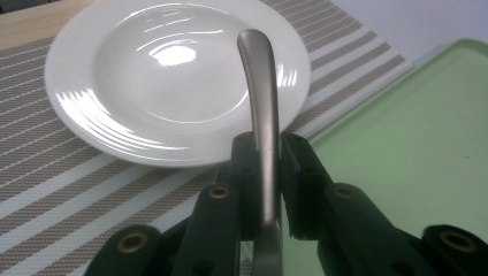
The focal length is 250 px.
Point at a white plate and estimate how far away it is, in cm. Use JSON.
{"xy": [146, 85], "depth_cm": 22.0}
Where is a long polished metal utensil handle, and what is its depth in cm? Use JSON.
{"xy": [253, 41], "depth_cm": 13.3}
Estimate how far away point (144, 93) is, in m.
0.216
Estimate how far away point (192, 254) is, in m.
0.050
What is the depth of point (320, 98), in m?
0.242
